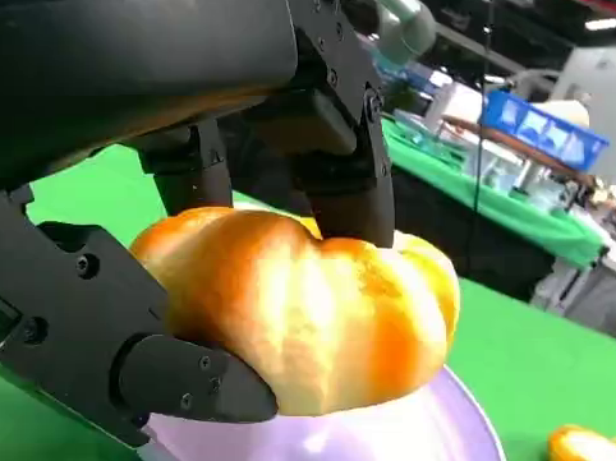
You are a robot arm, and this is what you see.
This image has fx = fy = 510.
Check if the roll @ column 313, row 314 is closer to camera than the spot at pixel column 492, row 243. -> Yes
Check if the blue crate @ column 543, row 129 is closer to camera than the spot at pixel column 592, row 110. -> Yes
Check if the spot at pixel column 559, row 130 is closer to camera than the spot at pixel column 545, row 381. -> No
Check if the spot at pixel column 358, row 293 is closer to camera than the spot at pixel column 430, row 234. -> Yes
